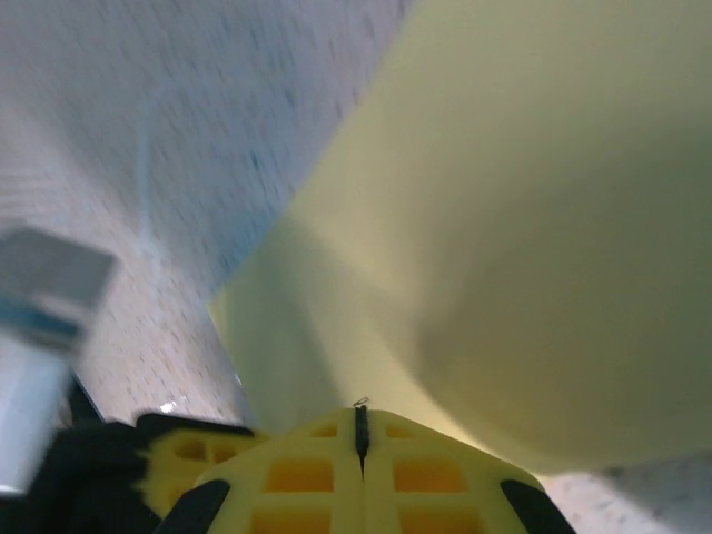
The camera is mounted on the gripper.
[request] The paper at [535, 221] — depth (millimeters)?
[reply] 86 mm
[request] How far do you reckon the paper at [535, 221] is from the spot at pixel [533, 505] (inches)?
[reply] 2.0 in
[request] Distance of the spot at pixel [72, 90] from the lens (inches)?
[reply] 10.0 in
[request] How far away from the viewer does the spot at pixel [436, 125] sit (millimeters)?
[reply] 97 mm
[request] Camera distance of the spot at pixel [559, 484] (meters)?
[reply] 0.094 m
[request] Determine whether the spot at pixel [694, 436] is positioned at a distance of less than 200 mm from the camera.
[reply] Yes
